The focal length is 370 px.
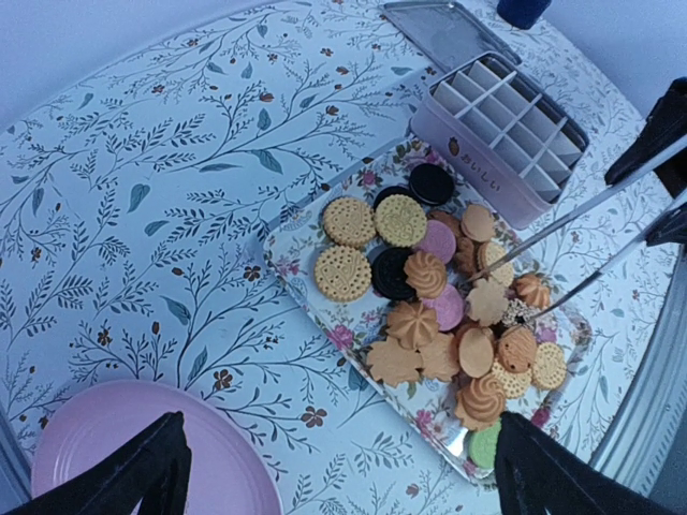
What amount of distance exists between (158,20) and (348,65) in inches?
10.28

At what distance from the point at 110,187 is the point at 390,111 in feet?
1.018

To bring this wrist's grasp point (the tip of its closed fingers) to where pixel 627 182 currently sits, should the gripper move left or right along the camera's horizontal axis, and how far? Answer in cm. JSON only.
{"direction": "right", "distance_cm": 16.9}

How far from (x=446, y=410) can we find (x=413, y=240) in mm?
148

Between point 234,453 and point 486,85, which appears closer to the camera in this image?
point 234,453

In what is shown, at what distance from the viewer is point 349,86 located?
0.400m

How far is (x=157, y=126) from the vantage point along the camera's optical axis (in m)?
0.333

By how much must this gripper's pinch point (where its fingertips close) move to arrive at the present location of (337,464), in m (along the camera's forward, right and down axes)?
(0.158, -0.003, 0.112)

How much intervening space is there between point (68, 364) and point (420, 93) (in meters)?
0.472

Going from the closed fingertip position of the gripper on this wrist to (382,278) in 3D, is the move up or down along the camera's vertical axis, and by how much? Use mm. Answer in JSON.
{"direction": "up", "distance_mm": 31}

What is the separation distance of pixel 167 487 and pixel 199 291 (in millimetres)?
217

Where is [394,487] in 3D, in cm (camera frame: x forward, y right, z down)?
(25.0, 4.3, 18.8)

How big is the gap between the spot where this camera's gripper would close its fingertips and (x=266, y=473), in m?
0.172

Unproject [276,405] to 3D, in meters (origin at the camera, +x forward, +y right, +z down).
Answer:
(0.261, -0.049, 0.116)

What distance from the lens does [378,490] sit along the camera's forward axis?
0.812 feet

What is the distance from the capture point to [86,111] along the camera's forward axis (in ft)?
1.063

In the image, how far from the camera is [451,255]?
319 mm

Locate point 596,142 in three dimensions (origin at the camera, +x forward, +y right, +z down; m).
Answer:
(0.479, 0.417, -0.181)

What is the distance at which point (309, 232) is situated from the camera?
31.7 centimetres

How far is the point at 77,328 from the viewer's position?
0.247m

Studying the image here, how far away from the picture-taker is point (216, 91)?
1.189 ft

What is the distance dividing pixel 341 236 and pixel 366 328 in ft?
0.261

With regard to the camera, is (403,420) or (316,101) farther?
(316,101)

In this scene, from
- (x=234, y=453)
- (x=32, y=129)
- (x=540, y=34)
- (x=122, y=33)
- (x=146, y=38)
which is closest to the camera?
(x=234, y=453)

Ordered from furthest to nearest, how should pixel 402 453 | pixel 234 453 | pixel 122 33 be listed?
pixel 122 33, pixel 402 453, pixel 234 453

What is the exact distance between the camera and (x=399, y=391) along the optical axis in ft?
0.918

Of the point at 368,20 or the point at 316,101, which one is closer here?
the point at 316,101
